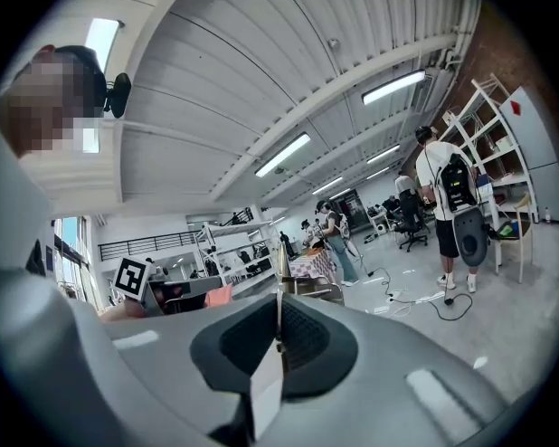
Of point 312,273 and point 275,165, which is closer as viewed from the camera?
point 312,273

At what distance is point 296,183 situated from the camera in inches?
164.50

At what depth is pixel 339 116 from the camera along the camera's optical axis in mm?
2084

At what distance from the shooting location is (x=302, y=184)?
4427 millimetres

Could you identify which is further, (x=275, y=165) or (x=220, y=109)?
(x=275, y=165)

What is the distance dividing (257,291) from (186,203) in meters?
2.745

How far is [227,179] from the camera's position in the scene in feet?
8.625

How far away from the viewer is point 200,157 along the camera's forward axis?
6.378ft

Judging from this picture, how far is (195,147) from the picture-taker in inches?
67.67

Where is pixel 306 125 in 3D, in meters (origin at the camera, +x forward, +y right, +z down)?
(2.131, 0.478, -1.762)

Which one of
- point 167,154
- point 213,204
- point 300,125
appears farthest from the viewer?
point 213,204

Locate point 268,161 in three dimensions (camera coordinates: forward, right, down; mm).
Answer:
(2272, -197, -1087)

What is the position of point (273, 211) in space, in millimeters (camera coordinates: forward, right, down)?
(4973, -216, -448)

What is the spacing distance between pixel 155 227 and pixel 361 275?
8.956 m

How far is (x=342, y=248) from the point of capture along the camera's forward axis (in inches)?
85.40

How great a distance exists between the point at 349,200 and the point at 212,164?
4943mm

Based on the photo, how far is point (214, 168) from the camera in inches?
93.07

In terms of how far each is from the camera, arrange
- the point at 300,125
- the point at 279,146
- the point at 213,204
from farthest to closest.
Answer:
the point at 213,204 → the point at 279,146 → the point at 300,125

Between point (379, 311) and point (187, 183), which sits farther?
point (187, 183)

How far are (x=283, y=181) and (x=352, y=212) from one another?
3.075 meters

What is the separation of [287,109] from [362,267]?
328.3cm

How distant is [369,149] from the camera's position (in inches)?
143.89

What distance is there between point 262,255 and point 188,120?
9.439 ft
